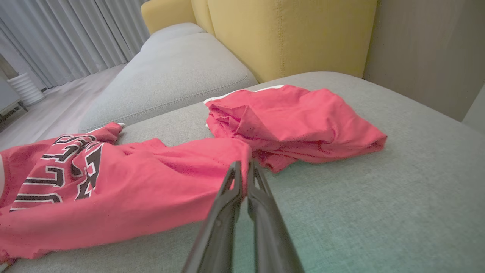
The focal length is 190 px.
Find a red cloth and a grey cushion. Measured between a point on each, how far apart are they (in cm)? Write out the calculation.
Red cloth: pixel (297, 123), depth ~ 17.7 cm
Grey cushion: pixel (383, 209), depth ~ 15.4 cm
Gap in the image plane ~ 10.0 cm
Depth gap = 17.7 - 15.4 = 2.3 cm
Straight-line distance = sqrt(gap in the image plane**2 + depth gap**2) = sqrt(10.0**2 + 2.3**2) = 10.3 cm
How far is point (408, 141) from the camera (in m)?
0.201
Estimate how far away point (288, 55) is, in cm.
49.7
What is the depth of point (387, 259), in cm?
12.9
